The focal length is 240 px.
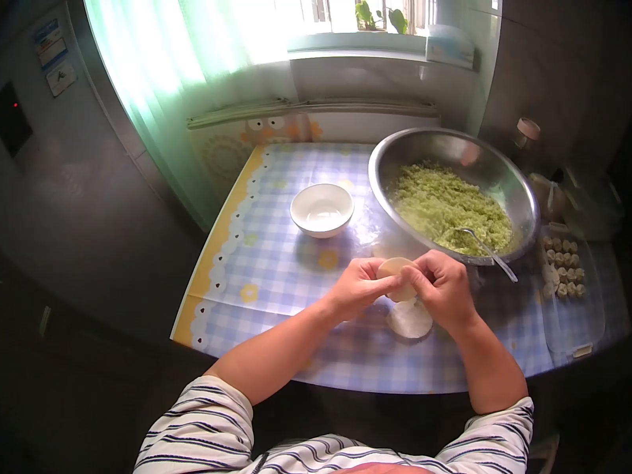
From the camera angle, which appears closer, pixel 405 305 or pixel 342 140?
pixel 405 305

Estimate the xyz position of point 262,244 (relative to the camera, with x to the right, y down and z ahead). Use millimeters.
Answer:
(-104, 15, 464)

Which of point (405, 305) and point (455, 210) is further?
point (455, 210)

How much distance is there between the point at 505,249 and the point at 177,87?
0.993m

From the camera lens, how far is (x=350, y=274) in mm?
321

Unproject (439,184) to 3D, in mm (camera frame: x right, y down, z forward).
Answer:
(272, -114, 476)

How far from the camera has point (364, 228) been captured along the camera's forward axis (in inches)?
16.53

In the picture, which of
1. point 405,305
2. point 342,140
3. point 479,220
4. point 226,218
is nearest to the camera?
point 405,305

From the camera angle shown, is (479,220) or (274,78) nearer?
(479,220)

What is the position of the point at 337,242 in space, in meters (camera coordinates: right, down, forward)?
(0.039, 0.010, 0.447)

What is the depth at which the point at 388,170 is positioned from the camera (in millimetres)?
468

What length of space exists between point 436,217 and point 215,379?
464mm

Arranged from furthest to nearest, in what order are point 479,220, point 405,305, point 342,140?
point 342,140 → point 479,220 → point 405,305

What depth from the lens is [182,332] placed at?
371 mm

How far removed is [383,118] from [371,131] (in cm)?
5.0

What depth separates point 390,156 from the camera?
0.464m

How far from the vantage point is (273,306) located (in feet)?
1.273

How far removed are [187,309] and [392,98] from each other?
2.229ft

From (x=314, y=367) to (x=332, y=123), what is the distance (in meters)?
0.563

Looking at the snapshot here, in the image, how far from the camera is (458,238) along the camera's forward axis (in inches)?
16.26

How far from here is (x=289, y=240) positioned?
462 mm

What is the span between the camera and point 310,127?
0.618 metres

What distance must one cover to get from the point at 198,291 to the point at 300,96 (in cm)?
55.8
